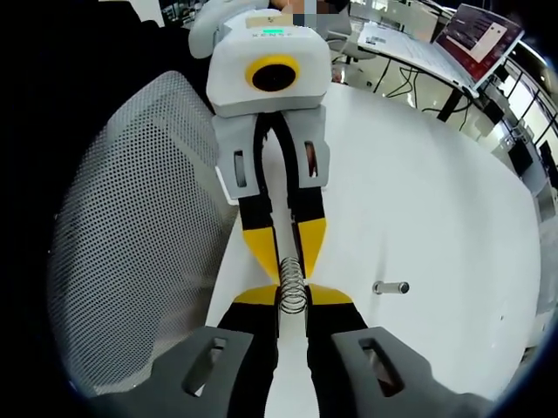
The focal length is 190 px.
the spring near [294, 282] distance from the spot at [377, 81] (cm):
256
lens-to-spring near [294, 282] distance (cm):
12
point-to-point distance the spot at [252, 142]–the spot at [428, 131] (cm):
41
the spot at [428, 131] to the spot at [376, 198] depth separation (cm):
7
